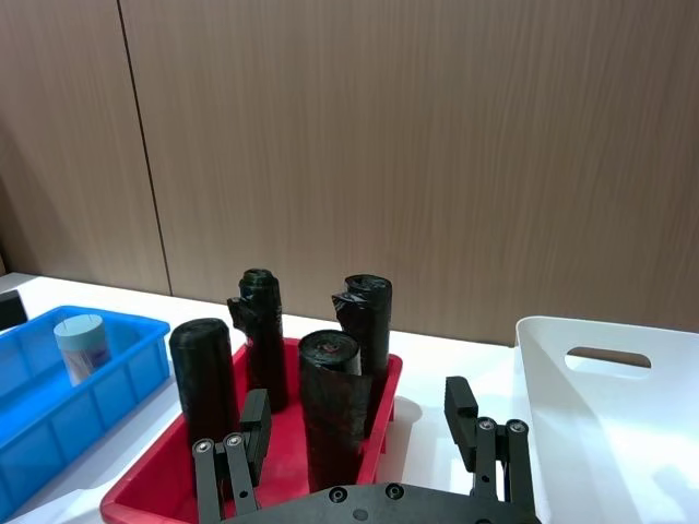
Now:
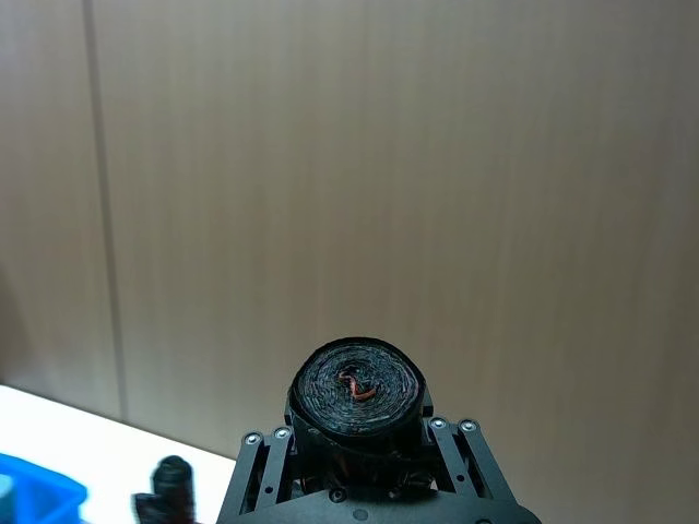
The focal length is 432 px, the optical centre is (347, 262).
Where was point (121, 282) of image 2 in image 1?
[156, 154]
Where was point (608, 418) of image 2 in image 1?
[632, 219]
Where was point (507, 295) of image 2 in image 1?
[543, 114]
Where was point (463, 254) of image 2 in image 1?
[501, 78]
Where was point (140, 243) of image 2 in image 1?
[172, 111]
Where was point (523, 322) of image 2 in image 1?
[557, 139]
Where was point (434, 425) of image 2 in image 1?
on the gripper
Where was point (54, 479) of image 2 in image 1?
[134, 319]
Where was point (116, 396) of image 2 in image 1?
[162, 276]
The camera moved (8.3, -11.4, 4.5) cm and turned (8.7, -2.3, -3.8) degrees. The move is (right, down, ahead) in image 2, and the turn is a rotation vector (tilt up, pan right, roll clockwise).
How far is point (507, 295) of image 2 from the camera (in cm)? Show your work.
Same point in image 1: (543, 114)
Lens distortion: small
With the camera's turn undone = (543, 114) rotated by (-8.7, 2.3, 3.8) degrees = (564, 195)
Shift in y = 195 - 295 = -100 px
Pixels from centre = 195 - 262 = -67 px
Depth = (focal length * move down - pixels from centre * move ahead) / shift = (432 * (-11.4) - (-67) * 4.5) / (-100) = (-4924.8 - (-301.5)) / (-100) = -4623.3 / (-100) = 46.2 cm
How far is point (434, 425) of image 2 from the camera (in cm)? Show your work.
Same point in image 1: it moves with the camera, so can't triangulate
Depth by eye: about 14.1 cm
